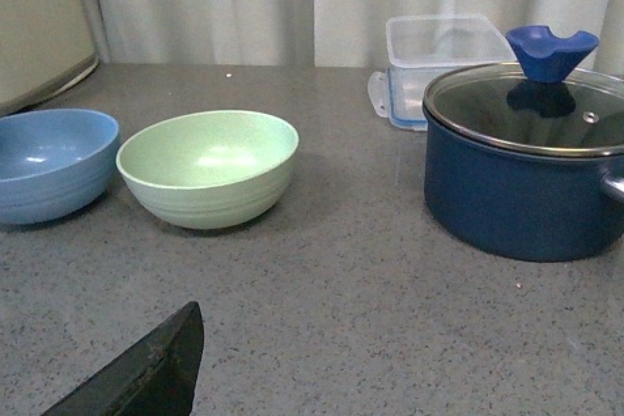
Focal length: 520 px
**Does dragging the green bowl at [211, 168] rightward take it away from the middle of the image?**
no

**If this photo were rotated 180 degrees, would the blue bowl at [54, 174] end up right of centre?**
yes

